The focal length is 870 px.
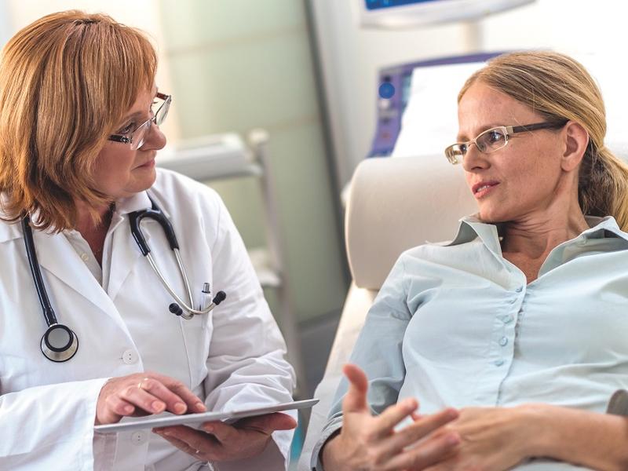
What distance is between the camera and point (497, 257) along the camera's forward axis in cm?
145

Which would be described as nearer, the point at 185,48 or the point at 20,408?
the point at 20,408

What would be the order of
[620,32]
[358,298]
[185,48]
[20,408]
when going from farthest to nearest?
1. [185,48]
2. [620,32]
3. [358,298]
4. [20,408]

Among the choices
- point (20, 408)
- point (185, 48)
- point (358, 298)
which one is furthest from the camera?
point (185, 48)

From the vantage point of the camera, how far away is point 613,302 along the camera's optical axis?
131 centimetres

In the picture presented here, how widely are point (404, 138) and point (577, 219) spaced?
0.72m

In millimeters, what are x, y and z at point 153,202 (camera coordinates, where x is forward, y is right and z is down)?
(1672, -310, -64)

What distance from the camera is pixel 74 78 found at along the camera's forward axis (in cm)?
146

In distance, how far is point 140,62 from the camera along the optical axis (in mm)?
1512

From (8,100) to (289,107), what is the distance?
2185mm

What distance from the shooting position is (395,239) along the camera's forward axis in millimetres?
1771

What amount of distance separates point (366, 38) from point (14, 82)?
232 cm

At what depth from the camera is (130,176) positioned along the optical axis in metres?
1.53

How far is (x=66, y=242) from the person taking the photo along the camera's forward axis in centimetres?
153

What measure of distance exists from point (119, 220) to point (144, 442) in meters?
0.40

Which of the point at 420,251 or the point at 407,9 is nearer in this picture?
the point at 420,251

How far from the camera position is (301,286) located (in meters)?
3.72

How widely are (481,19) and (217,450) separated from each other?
1735mm

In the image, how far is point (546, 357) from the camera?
132 cm

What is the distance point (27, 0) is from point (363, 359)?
2.01 m

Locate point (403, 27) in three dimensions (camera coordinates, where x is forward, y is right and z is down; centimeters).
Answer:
(269, 28, -65)

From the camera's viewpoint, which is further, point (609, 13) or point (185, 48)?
point (185, 48)

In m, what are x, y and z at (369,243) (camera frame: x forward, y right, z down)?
(1.78, 0.11, 0.02)
